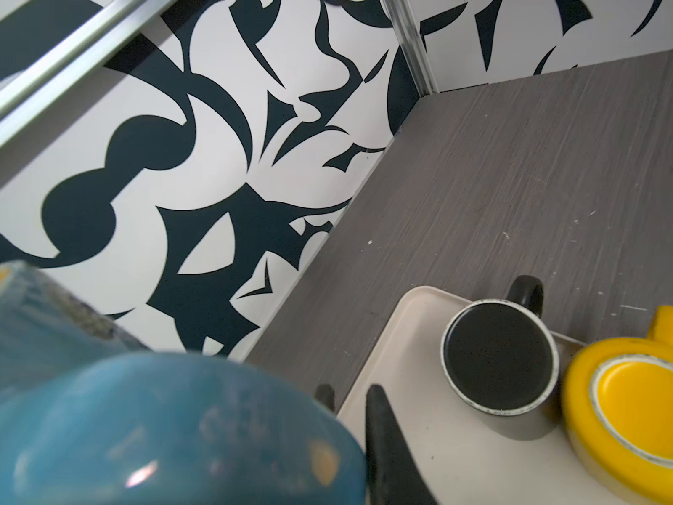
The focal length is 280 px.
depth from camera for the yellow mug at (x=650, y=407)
approximately 15 centimeters
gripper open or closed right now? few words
can't tell, blue object blocks it
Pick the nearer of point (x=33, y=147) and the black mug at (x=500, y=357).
the black mug at (x=500, y=357)
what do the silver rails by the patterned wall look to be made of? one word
metal
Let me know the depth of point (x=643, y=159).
approximately 31 centimeters
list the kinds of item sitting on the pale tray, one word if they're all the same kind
mugs
